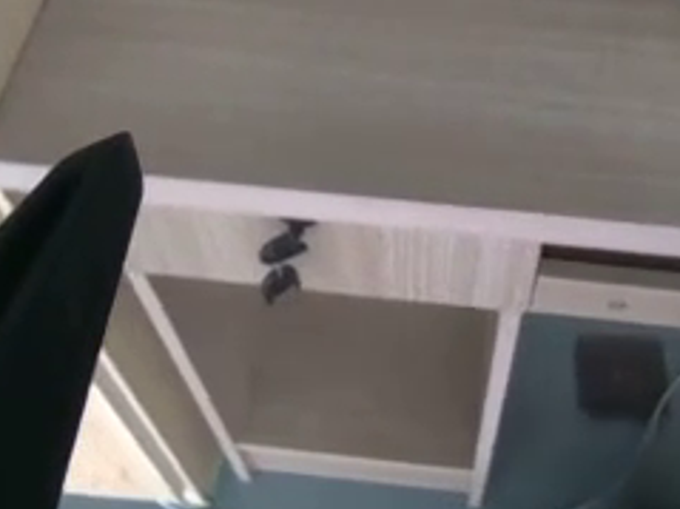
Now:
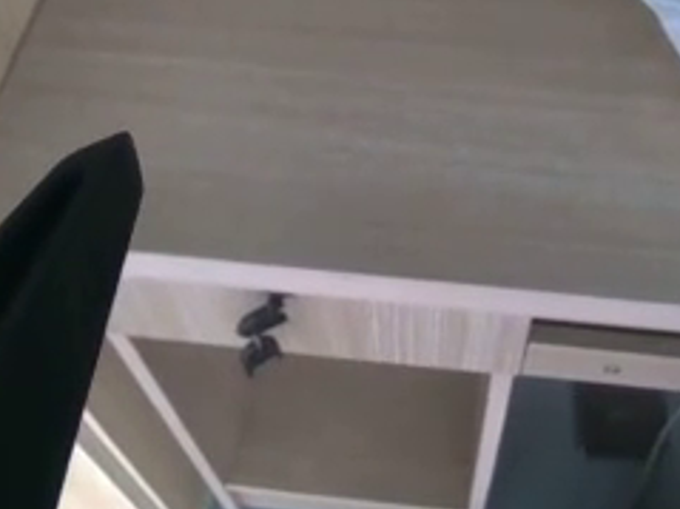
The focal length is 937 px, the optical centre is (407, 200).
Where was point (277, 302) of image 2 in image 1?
[297, 231]
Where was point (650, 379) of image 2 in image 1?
[655, 315]
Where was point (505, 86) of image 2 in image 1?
[515, 29]
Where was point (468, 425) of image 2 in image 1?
[474, 377]
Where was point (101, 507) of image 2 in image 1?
[116, 459]
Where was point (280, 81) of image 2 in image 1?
[300, 23]
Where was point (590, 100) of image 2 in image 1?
[597, 42]
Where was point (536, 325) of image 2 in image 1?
[545, 254]
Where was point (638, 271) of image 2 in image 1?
[643, 197]
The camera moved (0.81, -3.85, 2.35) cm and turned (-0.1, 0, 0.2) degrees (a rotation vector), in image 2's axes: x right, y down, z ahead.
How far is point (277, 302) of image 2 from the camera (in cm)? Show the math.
Match in image 1: (297, 231)
Lens distortion: small
Without the rotation = (297, 231) rotated by (0.1, 0, -0.2) degrees = (297, 230)
Parallax in y = 230 − 302 = -72 px
Pixels from centre = 230 − 200 = 30 px
Depth = (focal length × move down − pixels from centre × move ahead) / parallax = (937 × (-3.85) − 30 × 2.35) / (-72) = (-3607.45 − 70.5) / (-72) = -3677.95 / (-72) = 51.1 cm
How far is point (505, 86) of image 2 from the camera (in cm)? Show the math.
Match in image 1: (515, 29)
Lens distortion: small
Without the rotation = (515, 29) rotated by (0.1, 0, -0.2) degrees = (514, 27)
Parallax in y = 27 − 86 = -59 px
Pixels from centre = 27 − 200 = -173 px
Depth = (focal length × move down − pixels from centre × move ahead) / parallax = (937 × (-3.85) − (-173) × 2.35) / (-59) = (-3607.45 − (-406.55)) / (-59) = -3200.9 / (-59) = 54.3 cm
